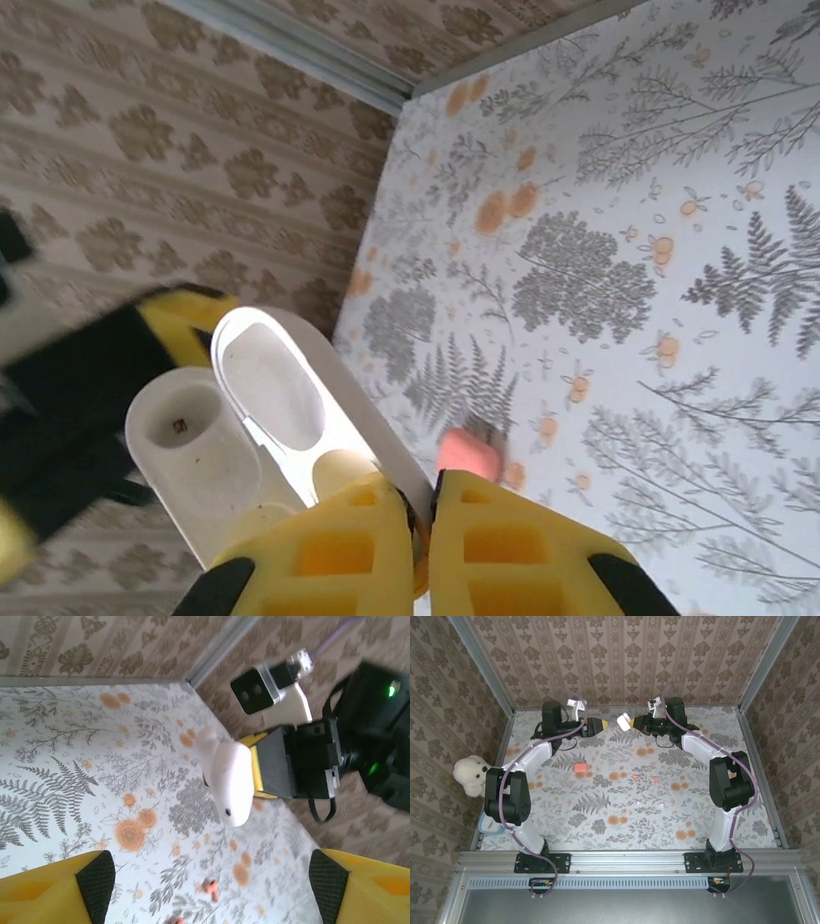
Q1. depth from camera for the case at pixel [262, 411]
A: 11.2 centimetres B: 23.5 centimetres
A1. A

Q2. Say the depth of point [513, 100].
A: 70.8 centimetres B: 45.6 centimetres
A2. B

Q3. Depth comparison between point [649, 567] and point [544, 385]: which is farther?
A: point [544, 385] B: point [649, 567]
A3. A

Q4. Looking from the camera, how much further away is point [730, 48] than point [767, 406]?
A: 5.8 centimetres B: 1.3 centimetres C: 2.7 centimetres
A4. A

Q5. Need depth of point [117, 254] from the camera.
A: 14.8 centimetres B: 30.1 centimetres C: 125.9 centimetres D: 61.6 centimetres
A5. D

